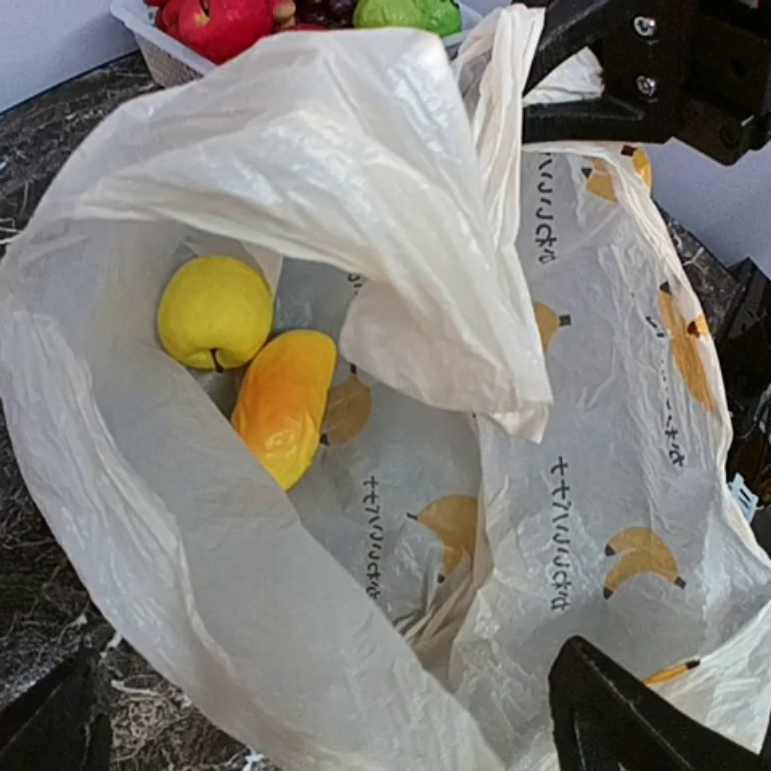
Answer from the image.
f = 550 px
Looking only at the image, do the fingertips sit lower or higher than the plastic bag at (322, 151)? lower
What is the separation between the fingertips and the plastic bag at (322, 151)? 9.9 centimeters
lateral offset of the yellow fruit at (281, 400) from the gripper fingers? 2.5 centimeters to the left
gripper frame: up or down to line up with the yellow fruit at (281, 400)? down
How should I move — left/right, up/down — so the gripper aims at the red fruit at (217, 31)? 8.6 centimeters to the left; 19.4 centimeters up
